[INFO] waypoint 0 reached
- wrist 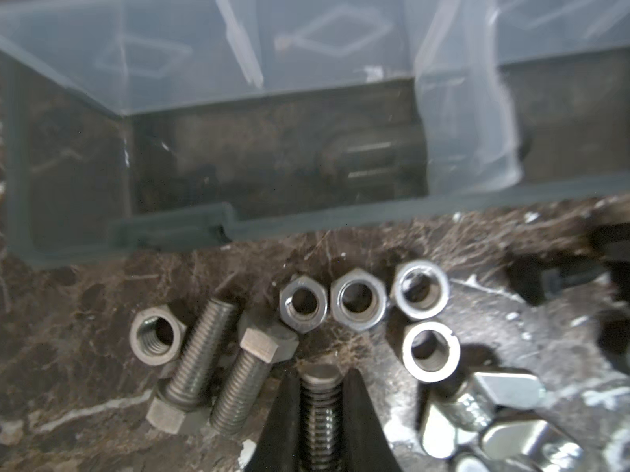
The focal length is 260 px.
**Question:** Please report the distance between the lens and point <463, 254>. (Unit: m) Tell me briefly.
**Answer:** The estimated depth of point <463, 254> from the camera is 0.123m.

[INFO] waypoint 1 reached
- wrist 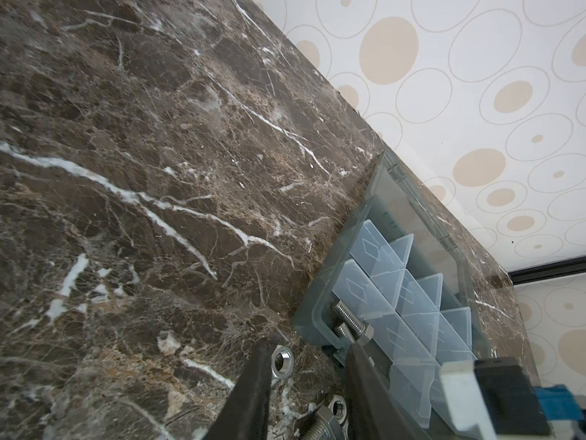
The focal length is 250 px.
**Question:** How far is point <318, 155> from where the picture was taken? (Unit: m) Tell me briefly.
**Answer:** The distance from the camera to point <318, 155> is 0.371m.

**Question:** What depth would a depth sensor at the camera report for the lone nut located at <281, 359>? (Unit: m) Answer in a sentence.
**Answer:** Relative to the camera, the lone nut located at <281, 359> sits at a depth of 0.227m.

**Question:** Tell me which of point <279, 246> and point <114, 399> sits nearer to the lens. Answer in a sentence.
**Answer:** In this photo, of point <279, 246> and point <114, 399>, the one closer to the camera is point <114, 399>.

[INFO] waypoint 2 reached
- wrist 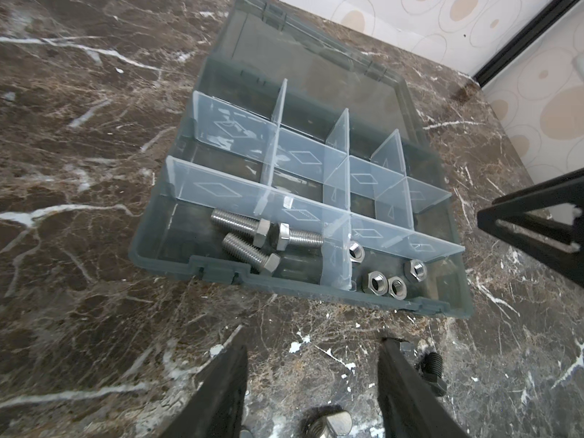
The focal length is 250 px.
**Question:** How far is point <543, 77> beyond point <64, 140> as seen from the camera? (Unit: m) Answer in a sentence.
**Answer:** Along the optical axis, point <543, 77> is offset behind point <64, 140> by 0.317m.

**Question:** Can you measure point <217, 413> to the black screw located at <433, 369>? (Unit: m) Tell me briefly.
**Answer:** Point <217, 413> and the black screw located at <433, 369> are 0.246m apart.

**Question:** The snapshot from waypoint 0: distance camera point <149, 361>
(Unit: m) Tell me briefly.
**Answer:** Looking through the camera, point <149, 361> is about 0.118m away.

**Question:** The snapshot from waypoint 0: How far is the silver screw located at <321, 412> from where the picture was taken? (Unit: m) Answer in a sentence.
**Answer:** The estimated depth of the silver screw located at <321, 412> from the camera is 0.072m.

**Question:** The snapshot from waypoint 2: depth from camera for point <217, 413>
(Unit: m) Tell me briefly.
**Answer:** The camera depth at point <217, 413> is 0.069m.

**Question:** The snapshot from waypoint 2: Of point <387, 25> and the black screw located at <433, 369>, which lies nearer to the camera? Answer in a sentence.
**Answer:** Of point <387, 25> and the black screw located at <433, 369>, the camera is closer to the black screw located at <433, 369>.

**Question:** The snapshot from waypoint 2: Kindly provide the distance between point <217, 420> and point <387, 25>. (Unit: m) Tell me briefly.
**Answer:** The distance from point <217, 420> to point <387, 25> is 0.664m.

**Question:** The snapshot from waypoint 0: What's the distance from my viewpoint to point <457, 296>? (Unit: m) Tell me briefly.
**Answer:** In camera coordinates, point <457, 296> has a depth of 0.122m.

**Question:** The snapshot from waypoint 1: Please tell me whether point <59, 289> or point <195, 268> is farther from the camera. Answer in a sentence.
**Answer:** Depth comparison of point <59, 289> and point <195, 268>: the farther is point <195, 268>.

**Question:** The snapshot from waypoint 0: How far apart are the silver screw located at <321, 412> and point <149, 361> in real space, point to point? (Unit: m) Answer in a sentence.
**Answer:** Measured point to point, the silver screw located at <321, 412> and point <149, 361> are 0.088m apart.

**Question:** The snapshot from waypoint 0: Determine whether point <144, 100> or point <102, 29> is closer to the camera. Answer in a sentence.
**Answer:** Weighing point <144, 100> against point <102, 29> for camera distance, the nearer is point <102, 29>.

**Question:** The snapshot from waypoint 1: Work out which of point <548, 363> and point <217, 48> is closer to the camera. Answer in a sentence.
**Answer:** Looking at point <548, 363> and point <217, 48>, what sits nearer the lens is point <217, 48>.

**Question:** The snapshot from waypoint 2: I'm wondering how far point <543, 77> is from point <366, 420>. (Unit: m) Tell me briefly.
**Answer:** The Euclidean distance from point <366, 420> to point <543, 77> measures 0.788m.

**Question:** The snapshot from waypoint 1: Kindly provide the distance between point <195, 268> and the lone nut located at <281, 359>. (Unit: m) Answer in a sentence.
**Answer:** Measured in 3D, the distance from point <195, 268> to the lone nut located at <281, 359> is 0.109m.

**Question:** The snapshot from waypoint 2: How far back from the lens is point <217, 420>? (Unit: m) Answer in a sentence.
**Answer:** From the look of it, point <217, 420> is 0.070m from the camera.

